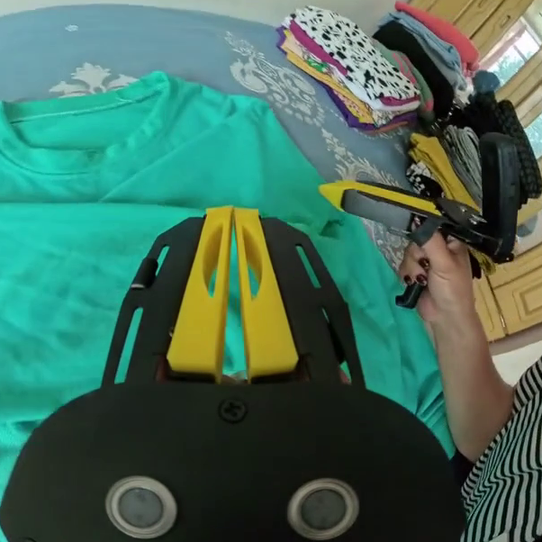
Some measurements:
How much further away from here is pixel (122, 271) than pixel (328, 392)? Use a full sentence. -> The difference in camera distance, pixel (122, 271) minus pixel (328, 392), is 21.7 centimetres.
what is distance of pixel (249, 5) to the camera
Use a full sentence. -> The distance from the camera to pixel (249, 5) is 71.1 centimetres.
Pixel (122, 271) and pixel (237, 29): distance? Use a full sentence. -> In the real scene, pixel (122, 271) and pixel (237, 29) are separated by 102.4 centimetres, point to point.
Could you check which is nearer to the camera, pixel (47, 71) or pixel (249, 14)? Use a full sentence. -> Of pixel (47, 71) and pixel (249, 14), the shallower in depth is pixel (47, 71).
